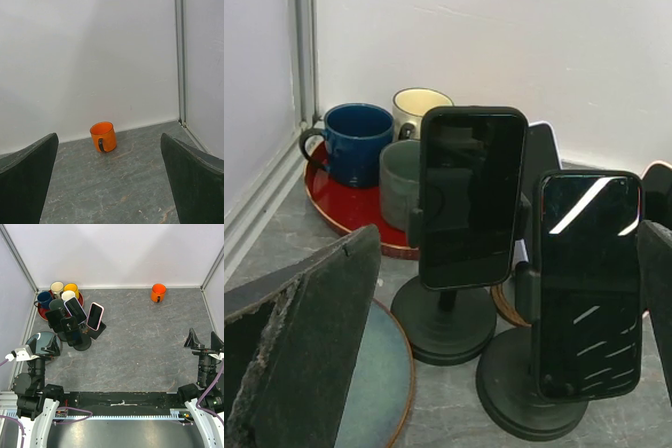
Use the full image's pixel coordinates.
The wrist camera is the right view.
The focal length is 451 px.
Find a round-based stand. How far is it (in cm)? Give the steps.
Location: (444, 321)
Edge pixels: (393, 313), (493, 334)
Apparent size = √((493 - 393)² + (334 - 313)²) = 102 px
Actual size ≈ 10.4 cm
Depth = focal length × actual size / apparent size = 451 × 10.4 / 102 = 46.0 cm
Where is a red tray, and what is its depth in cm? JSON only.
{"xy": [329, 195], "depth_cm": 58.8}
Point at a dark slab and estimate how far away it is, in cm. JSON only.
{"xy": [540, 160], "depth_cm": 47.0}
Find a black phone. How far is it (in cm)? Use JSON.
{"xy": [474, 195], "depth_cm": 32.8}
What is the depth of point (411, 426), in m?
0.384
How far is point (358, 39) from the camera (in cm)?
70.9
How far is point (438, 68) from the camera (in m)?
0.735
